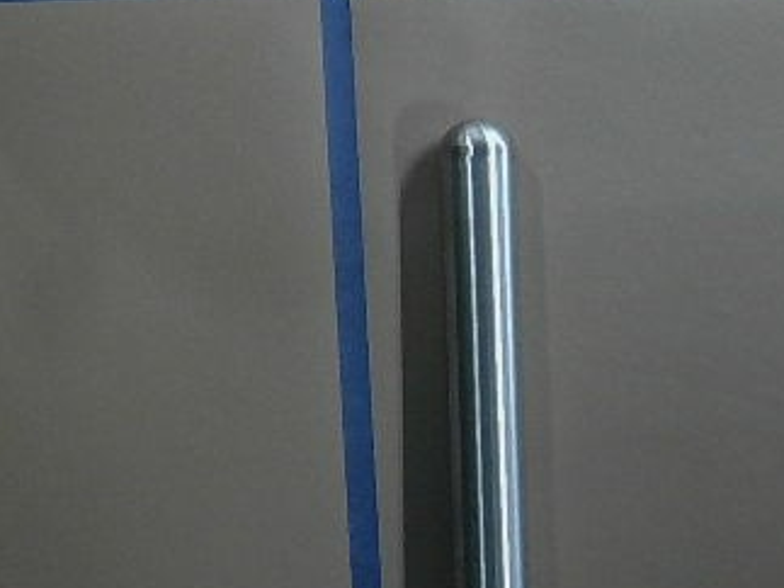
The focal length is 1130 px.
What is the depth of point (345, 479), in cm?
36.7
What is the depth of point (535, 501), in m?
0.37
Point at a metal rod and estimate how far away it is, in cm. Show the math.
Position in the image: (481, 266)
Edges: (453, 400), (519, 398)
Size in pixels = √((519 − 453)² + (400 − 398)²) = 66 px
Real size ≈ 2.1 cm
Distance from the camera = focal length × real size / size in pixels = 1130 × 2.1 / 66 = 36.0 cm
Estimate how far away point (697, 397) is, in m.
0.38
